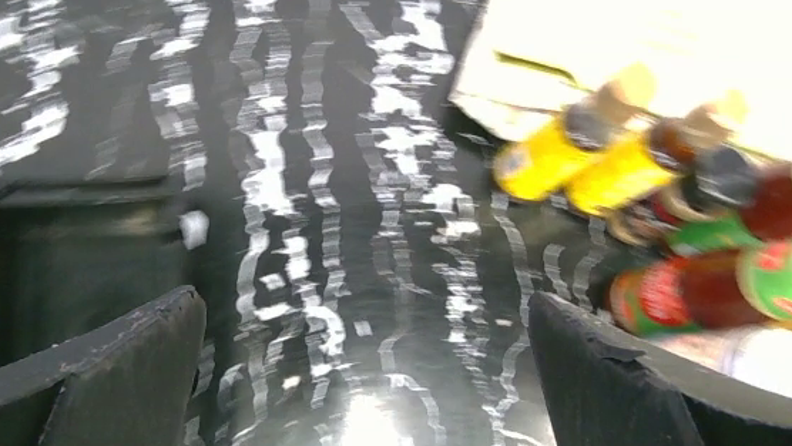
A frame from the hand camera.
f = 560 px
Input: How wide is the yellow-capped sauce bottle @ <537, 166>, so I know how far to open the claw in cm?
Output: 3.5 centimetres, roughly.
